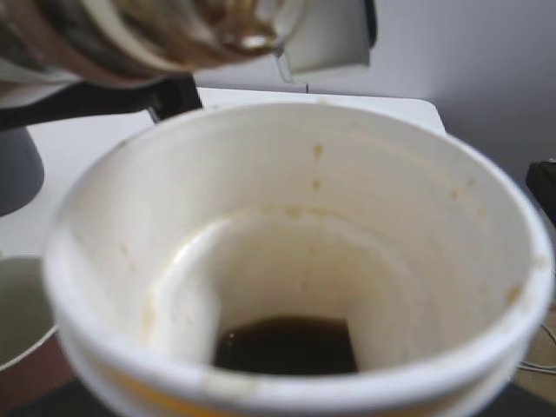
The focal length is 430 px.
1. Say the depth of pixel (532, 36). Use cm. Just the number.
58.8
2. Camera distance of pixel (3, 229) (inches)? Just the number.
15.1
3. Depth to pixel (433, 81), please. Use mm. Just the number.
641
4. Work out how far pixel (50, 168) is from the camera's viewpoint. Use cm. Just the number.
46.7
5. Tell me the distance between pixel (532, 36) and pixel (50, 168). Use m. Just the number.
0.634
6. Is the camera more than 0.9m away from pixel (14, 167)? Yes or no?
No.
